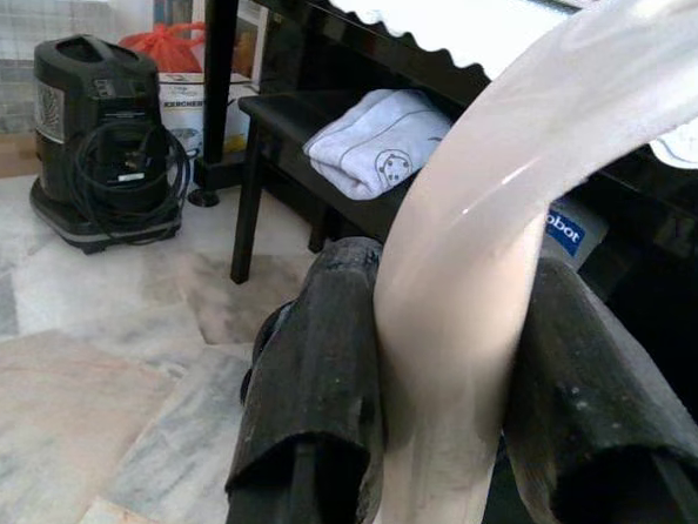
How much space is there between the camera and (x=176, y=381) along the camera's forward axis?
911 millimetres

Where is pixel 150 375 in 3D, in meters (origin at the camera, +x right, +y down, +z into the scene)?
(-0.375, 0.215, 0.910)

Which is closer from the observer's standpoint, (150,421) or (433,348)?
(433,348)

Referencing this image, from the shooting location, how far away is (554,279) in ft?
0.237

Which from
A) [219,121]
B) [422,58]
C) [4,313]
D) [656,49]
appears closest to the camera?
[656,49]

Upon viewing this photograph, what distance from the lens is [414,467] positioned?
2.99 inches

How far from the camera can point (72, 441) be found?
0.792 metres

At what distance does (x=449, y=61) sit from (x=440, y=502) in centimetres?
67.0

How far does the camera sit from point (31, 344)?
2.953 feet

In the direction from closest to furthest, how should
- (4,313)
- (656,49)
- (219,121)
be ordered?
(656,49) < (4,313) < (219,121)

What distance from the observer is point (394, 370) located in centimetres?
6.5

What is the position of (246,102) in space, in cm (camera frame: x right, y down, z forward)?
(-19.1, -29.6, 87.7)

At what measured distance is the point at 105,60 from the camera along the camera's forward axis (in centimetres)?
97.3

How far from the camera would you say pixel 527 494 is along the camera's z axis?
0.068 metres

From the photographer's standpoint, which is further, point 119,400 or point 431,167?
point 119,400

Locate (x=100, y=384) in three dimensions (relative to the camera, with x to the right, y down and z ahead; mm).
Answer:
(-452, 223, 874)

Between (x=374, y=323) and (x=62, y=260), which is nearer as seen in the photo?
(x=374, y=323)

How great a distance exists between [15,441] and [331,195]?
643 mm

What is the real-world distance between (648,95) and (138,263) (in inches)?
46.69

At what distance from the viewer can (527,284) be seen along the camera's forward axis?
2.44 inches

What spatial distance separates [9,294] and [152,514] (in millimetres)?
549

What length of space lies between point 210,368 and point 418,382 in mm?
949
